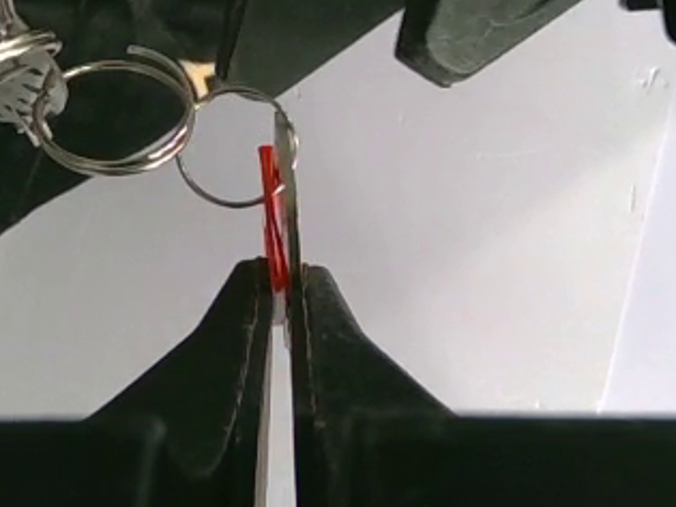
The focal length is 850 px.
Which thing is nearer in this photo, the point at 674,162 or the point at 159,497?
the point at 159,497

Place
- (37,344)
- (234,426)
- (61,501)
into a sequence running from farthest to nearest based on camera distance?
(37,344), (234,426), (61,501)

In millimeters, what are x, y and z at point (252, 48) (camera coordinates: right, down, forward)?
(-17, -41, 165)

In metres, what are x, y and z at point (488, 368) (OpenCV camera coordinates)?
(0.126, 0.096, 0.732)

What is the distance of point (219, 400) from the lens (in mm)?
86

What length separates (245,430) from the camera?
79mm

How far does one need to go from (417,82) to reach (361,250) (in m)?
0.16

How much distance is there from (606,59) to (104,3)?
0.49 metres

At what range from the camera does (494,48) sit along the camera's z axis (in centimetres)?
13.5

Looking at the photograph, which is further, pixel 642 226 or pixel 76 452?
pixel 642 226

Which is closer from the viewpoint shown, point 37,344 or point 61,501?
point 61,501

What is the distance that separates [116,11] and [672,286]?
0.52m

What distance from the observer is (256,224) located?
746 millimetres

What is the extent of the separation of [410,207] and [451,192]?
0.126ft

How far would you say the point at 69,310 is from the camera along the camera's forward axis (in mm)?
728

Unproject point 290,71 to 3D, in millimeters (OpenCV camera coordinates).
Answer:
(-10, -38, 173)

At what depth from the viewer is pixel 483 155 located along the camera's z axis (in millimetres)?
752

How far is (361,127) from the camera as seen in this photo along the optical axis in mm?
753

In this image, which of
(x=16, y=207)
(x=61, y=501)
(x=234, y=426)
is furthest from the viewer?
(x=16, y=207)

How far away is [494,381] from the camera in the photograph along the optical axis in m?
0.73

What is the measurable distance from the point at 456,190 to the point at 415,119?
2.87 inches

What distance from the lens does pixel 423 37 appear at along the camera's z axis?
12.4cm

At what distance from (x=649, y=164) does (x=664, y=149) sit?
0.74 inches
